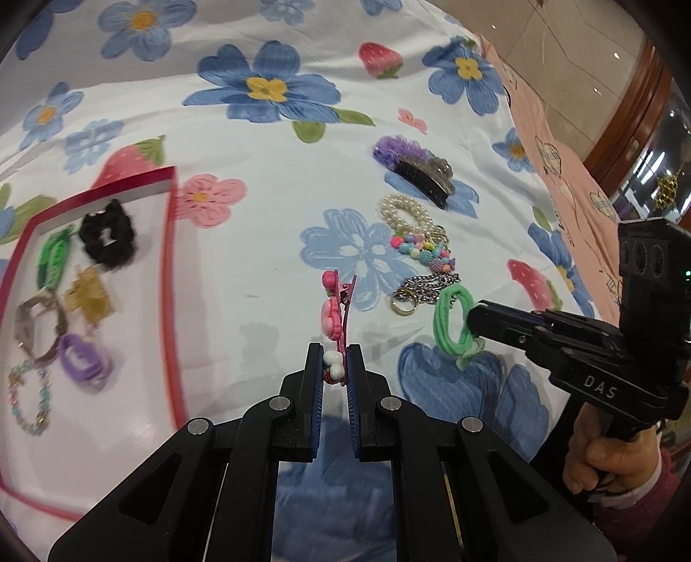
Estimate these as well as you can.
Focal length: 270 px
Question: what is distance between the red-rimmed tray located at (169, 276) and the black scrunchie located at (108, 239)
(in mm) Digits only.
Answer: 92

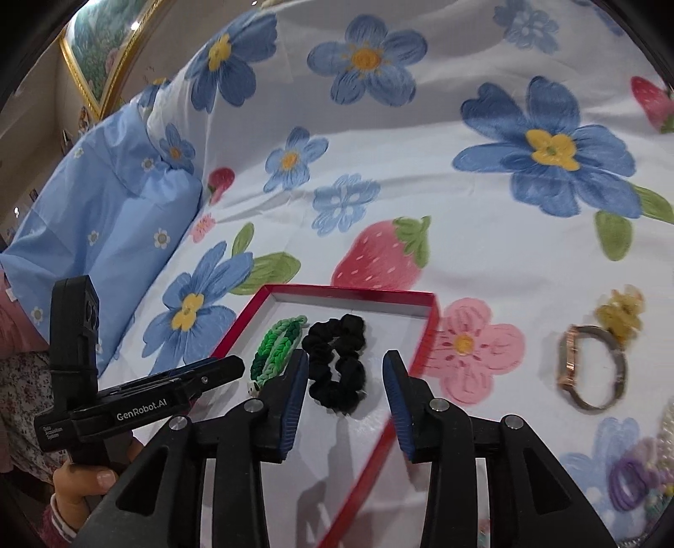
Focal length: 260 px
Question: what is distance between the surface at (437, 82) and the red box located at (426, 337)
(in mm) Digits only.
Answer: 353

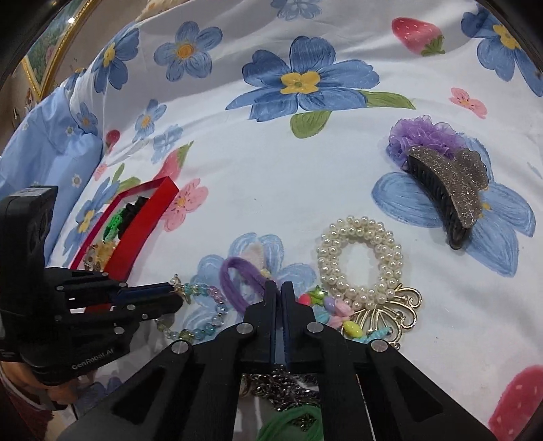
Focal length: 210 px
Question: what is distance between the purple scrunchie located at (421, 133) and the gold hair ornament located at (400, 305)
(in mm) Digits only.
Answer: 155

